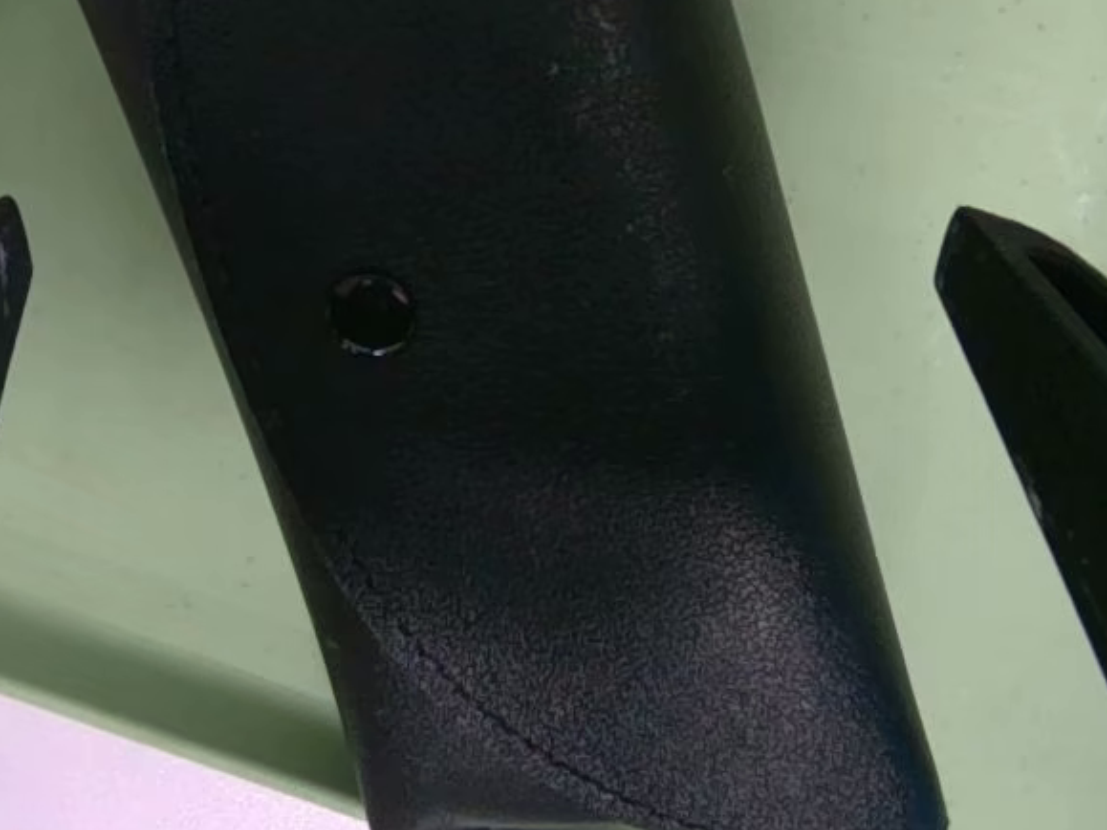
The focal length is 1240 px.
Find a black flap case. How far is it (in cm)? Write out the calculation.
Pixel: (463, 226)
Opposite edges: (211, 333), (768, 153)
Apparent span = √((768 − 211)² + (333 − 153)²) = 585 px
True span ≈ 6.4 cm
Distance from the camera = focal length × true span ÷ apparent span = 1240 × 6.4 ÷ 585 = 13.6 cm
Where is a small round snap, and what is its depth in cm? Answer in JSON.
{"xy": [369, 312], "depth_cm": 13.3}
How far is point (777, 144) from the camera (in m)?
0.168
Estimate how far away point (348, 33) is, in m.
0.127
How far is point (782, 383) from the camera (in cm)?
13.6
